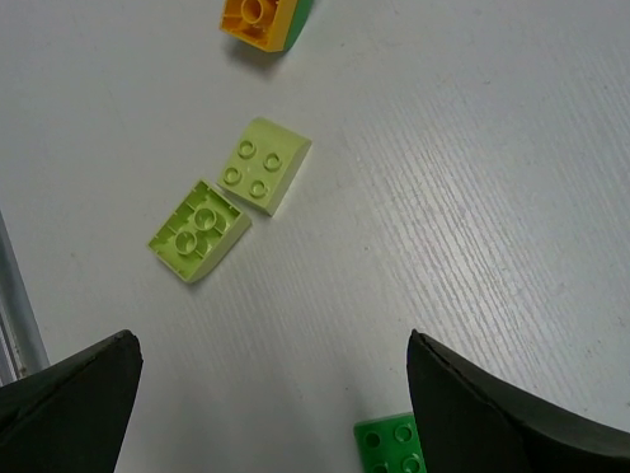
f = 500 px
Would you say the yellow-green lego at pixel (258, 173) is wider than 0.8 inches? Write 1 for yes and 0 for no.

1

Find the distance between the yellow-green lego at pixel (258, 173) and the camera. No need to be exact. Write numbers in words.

ten inches

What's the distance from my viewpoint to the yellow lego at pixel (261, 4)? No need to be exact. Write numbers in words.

ten inches

